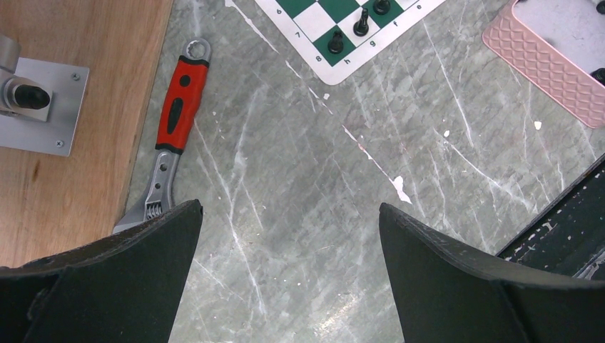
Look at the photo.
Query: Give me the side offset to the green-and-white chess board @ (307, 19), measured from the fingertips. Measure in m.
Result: 0.010 metres right
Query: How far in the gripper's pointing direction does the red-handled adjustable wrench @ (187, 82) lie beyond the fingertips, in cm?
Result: about 20.9 centimetres
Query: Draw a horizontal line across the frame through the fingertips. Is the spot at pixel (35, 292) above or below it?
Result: below
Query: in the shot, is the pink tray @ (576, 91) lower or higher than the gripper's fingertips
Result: higher
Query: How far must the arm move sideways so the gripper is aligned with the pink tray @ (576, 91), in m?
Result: 0.297 metres right
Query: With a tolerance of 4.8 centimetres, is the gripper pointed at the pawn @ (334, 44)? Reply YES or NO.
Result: NO
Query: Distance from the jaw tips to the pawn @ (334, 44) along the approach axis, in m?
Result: about 0.257 metres
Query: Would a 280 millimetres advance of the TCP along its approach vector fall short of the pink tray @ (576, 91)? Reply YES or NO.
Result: NO
